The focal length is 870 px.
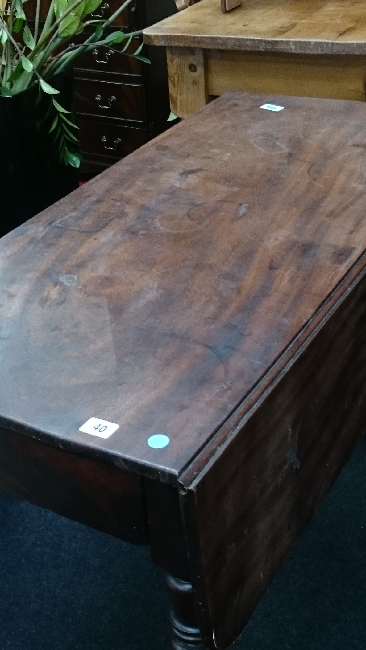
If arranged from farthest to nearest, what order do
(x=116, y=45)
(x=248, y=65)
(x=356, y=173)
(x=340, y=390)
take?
(x=116, y=45) > (x=248, y=65) > (x=356, y=173) > (x=340, y=390)

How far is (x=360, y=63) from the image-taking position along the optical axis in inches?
62.4

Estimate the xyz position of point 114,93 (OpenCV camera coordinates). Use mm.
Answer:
(-225, -746, 2893)

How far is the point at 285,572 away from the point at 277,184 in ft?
2.40

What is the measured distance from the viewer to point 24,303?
37.9 inches

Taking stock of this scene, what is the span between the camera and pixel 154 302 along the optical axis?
0.95 metres

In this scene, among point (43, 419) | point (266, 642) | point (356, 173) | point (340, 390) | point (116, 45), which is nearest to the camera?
point (43, 419)

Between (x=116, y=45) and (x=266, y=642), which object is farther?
(x=116, y=45)

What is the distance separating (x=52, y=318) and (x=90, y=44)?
113 cm

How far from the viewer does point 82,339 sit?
894mm

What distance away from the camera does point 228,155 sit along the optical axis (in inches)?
50.4

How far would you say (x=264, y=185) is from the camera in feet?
3.89

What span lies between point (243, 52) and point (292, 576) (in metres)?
0.96

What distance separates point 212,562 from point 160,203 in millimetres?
539

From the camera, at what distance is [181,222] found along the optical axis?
111 cm

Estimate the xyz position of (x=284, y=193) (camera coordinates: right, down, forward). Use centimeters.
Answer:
(13, -17, 116)

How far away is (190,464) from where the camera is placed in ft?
2.35

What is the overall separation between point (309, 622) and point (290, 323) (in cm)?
77

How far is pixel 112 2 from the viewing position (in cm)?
276

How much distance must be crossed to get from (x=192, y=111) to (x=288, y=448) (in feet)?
3.56

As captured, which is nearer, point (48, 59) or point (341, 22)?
point (341, 22)

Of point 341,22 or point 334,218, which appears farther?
point 341,22

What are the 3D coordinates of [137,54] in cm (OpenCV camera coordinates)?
(-10, -60, 199)
